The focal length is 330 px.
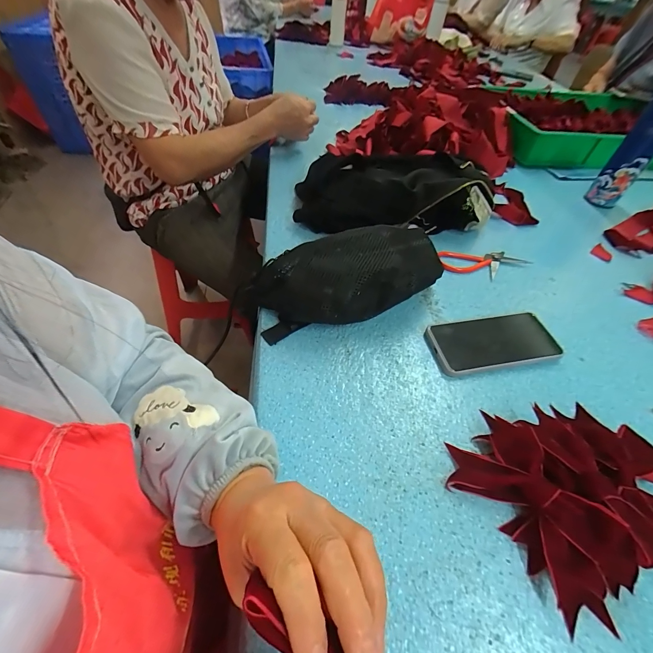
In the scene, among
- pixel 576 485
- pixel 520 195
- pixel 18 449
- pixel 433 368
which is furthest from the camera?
pixel 520 195

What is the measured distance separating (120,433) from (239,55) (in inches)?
76.21

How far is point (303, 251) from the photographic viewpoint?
1.340 ft

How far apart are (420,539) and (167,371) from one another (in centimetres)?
27.2

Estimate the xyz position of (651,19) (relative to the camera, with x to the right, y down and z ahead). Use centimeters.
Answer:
(106.0, -99.9, 106.0)

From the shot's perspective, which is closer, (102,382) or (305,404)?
(102,382)

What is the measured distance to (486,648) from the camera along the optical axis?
243mm

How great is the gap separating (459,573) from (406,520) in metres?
0.054

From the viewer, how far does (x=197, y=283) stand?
1411mm

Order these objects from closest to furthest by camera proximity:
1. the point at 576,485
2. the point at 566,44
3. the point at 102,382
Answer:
1. the point at 102,382
2. the point at 576,485
3. the point at 566,44

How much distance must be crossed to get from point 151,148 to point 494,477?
2.359 feet

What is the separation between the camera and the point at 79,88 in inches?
23.58

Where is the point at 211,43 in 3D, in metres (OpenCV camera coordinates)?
(-0.256, -0.631, 0.725)

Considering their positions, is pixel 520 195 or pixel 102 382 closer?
pixel 102 382

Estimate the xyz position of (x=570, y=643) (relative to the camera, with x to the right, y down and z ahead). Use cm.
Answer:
(18.6, 24.1, 24.8)

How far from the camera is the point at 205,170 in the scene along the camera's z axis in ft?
2.055

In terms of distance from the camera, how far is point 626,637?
9.93 inches

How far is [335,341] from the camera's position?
0.422m

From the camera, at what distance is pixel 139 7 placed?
54.0 centimetres

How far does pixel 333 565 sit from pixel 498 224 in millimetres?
647

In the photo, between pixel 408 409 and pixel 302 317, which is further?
pixel 302 317

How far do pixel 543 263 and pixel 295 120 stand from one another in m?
0.548

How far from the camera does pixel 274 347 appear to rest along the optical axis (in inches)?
16.04
